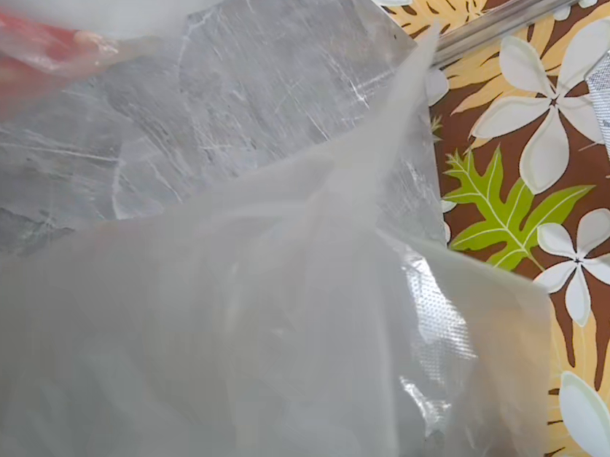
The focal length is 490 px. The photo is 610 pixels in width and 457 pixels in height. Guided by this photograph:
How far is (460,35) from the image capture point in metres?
0.79

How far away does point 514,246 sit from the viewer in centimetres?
68.2

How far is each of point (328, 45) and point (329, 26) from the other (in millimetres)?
28

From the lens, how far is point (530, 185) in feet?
2.22

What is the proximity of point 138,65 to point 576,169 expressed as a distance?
0.55 m

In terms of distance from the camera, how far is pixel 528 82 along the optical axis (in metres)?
0.71

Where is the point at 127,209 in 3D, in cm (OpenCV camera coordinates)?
(-11.0, -1.2, 37.0)

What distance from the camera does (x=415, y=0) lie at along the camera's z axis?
2.397ft

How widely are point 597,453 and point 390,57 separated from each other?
575 mm

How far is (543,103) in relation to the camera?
26.96 inches

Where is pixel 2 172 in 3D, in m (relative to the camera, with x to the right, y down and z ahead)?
(-0.157, -0.029, 0.327)

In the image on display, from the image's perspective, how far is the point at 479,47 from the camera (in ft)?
2.56

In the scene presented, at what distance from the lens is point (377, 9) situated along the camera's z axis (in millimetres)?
703

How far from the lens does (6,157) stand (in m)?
0.33

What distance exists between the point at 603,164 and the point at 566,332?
0.740 ft

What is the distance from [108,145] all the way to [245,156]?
114mm

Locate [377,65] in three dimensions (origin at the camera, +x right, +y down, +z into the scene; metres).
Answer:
(0.102, -0.209, 0.668)

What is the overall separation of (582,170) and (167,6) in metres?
0.61
